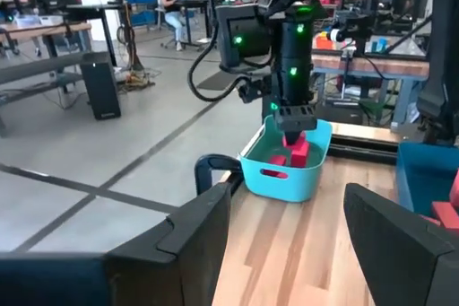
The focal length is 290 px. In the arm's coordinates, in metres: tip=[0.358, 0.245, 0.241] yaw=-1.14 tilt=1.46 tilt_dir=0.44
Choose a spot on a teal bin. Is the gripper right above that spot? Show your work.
Teal bin: at (266, 177)
Going straight down, the gripper lands: below the image
Error right in the image ≈ -0.016 m
Error up in the image ≈ 0.323 m
Image right, in the arm's axes = (cos(yaw), sin(yaw)) = (cos(-1.14), sin(-1.14)) = (0.418, -0.909)
Image up, in the arm's axes = (-sin(yaw), cos(yaw)) = (0.909, 0.418)
Move = error right · image right + error up · image up = -0.016 · (0.418, -0.909) + 0.323 · (0.909, 0.418) = (0.287, 0.150) m
New position = tip + move = (0.358, 0.245) + (0.287, 0.150) = (0.645, 0.395) m
Distance to move = √(0.287² + 0.150²) = 0.324 m
Lined up (within 0.02 m)? 0.324 ≥ 0.02, so no
